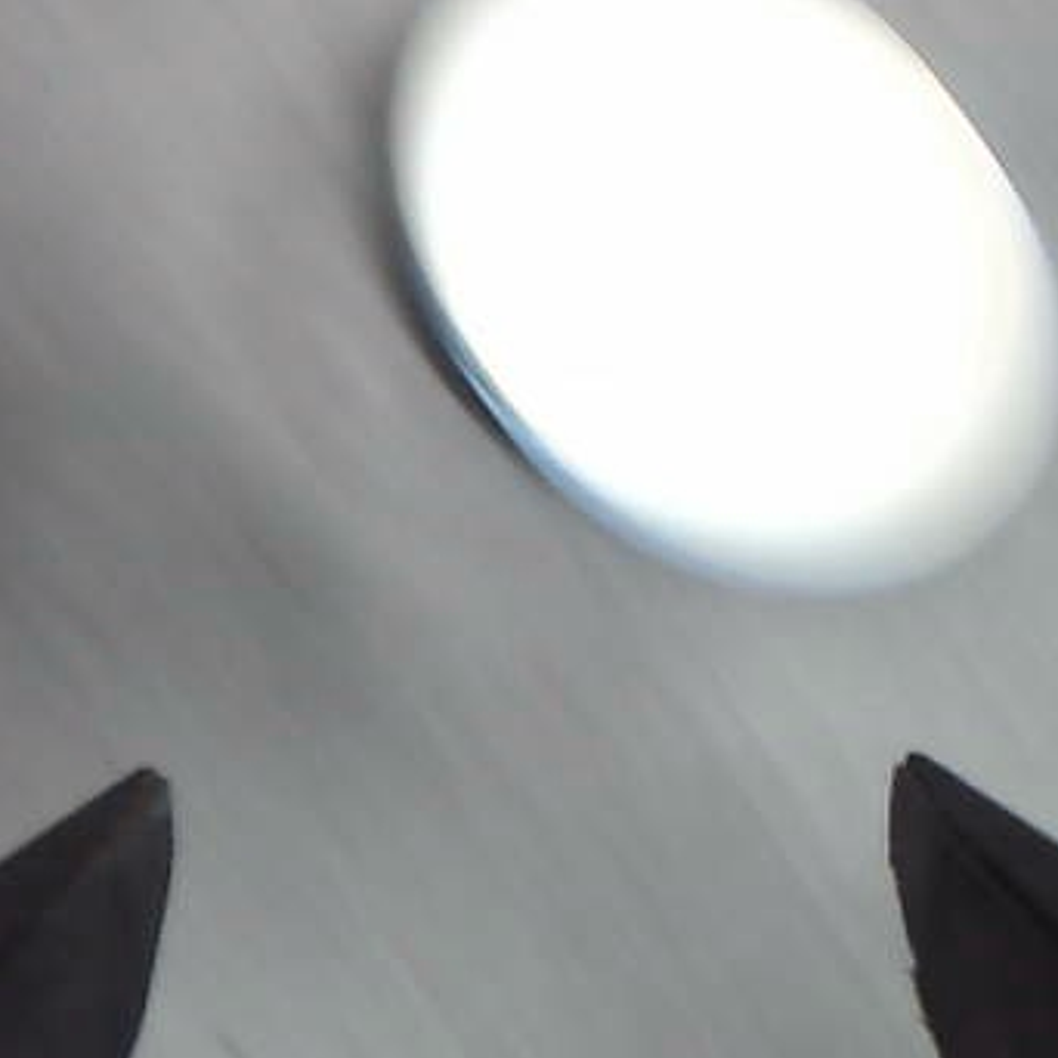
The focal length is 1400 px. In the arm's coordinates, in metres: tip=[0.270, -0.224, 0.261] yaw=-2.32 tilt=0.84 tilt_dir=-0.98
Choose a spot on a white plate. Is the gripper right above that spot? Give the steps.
White plate: at (722, 252)
Where the gripper would land: (300, 1023)
Offset right in the picture ≈ 0.115 m
Offset up in the picture ≈ 0.224 m
Picture right, in the arm's axes = (cos(yaw), sin(yaw)) = (cos(-2.32), sin(-2.32)) = (-0.681, -0.732)
Picture up, in the arm's axes = (-sin(yaw), cos(yaw)) = (0.732, -0.681)
Move = offset right × picture right + offset up × picture up = 0.115 × (-0.681, -0.732) + 0.224 × (0.732, -0.681) = (0.086, -0.237) m
Target = tip + move = (0.270, -0.224) + (0.086, -0.237) = (0.356, -0.461) m
Length of the move = √(0.086² + (-0.237)²) = 0.252 m
Lined up (within 0.02 m)? 0.252 ≥ 0.02, so no
